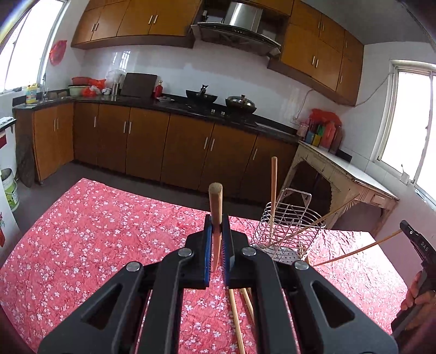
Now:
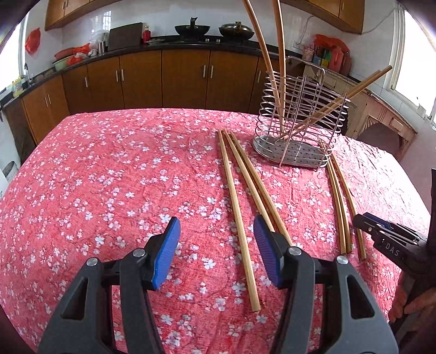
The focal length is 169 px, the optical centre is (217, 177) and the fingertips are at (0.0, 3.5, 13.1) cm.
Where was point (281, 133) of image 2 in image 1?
[270, 243]
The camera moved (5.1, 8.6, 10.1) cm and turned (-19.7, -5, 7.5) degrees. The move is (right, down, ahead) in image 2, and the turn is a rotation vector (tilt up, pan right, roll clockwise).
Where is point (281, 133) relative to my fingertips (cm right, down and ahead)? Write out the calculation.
Same point in image 1: (270, 243)
Lens distortion: too large to triangulate
Depth by eye ≈ 26.9 cm
Right of the camera ≈ 11.1 cm
Down from the camera ≈ -7.6 cm
From the fingertips = (right, down, depth) - fingertips = (11.1, -7.6, 26.9) - (0.0, 3.5, 13.1) = (11.1, -11.1, 13.8) cm
Would closing now pinch that exact spot? no
